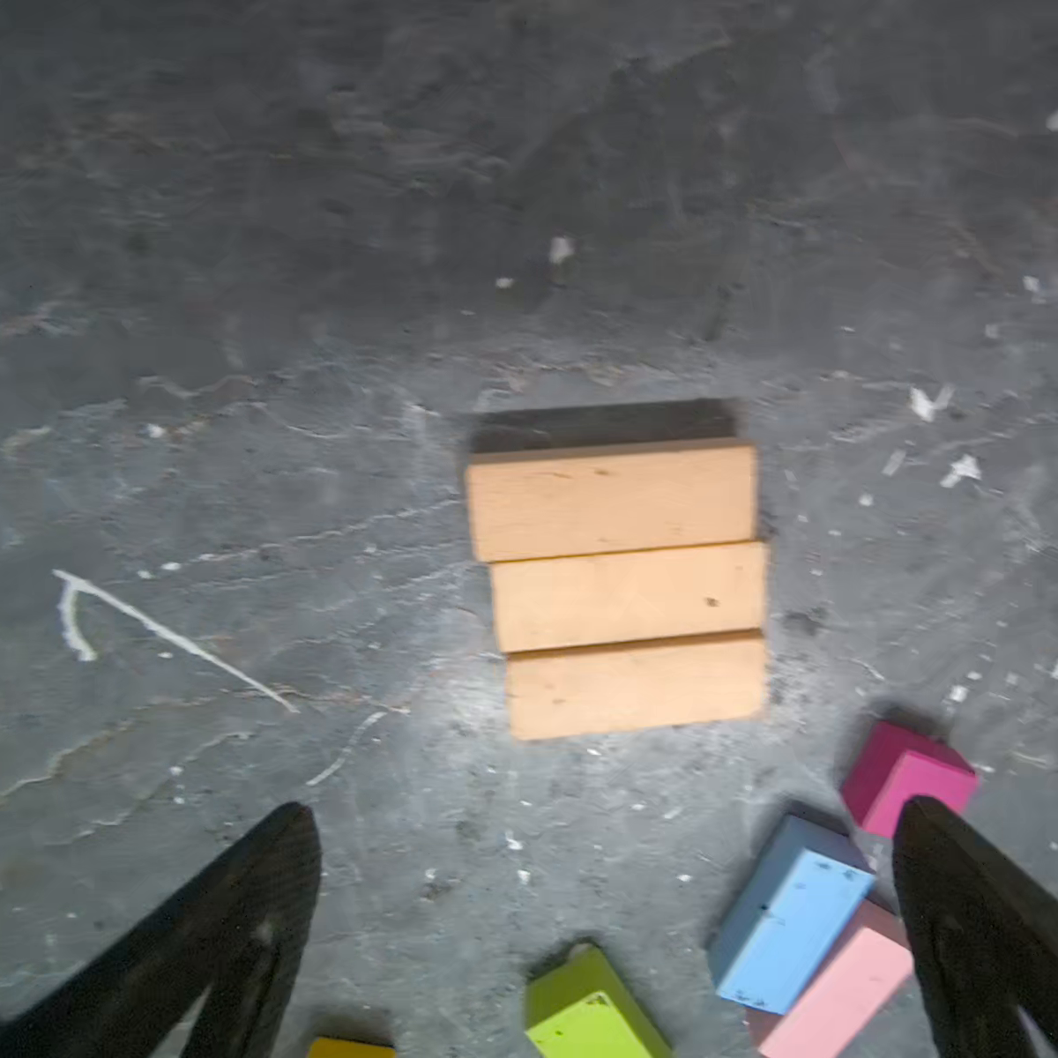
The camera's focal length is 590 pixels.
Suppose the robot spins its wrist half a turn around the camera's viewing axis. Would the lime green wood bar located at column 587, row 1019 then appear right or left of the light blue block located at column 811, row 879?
Right
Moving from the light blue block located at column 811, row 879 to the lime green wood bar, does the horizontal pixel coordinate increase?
No
